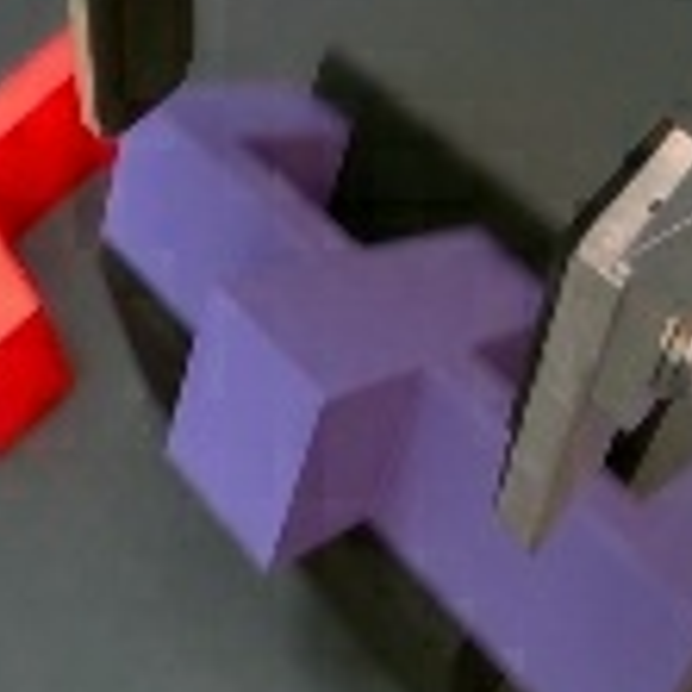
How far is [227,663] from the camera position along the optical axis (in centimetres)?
24.9

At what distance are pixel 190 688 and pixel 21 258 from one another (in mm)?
130

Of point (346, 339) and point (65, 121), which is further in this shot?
point (65, 121)

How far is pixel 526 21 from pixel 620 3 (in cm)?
3.0

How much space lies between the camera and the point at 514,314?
0.768 feet

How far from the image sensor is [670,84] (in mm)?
319

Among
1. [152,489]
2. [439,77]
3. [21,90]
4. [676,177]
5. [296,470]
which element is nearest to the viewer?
[676,177]

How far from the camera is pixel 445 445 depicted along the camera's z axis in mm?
196

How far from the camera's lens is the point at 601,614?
18.0 centimetres

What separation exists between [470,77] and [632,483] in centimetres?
11.9

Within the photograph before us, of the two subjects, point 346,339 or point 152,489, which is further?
point 152,489

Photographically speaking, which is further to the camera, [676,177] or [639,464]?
[639,464]

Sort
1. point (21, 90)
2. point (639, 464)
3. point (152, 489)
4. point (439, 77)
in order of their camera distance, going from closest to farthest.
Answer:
point (639, 464)
point (152, 489)
point (21, 90)
point (439, 77)

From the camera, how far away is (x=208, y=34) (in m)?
0.350

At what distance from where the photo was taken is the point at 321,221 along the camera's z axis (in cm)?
22.4

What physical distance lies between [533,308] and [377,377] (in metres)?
0.070

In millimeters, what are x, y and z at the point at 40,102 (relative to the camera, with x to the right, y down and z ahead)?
(-95, -57, 302)

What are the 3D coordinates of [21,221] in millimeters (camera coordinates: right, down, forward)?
(-107, -31, 317)

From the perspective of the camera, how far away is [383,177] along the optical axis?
0.279m

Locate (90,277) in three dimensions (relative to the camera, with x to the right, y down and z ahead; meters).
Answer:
(-0.082, -0.016, 0.309)

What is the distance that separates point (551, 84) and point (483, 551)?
6.50 inches

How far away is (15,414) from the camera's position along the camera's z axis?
280 millimetres
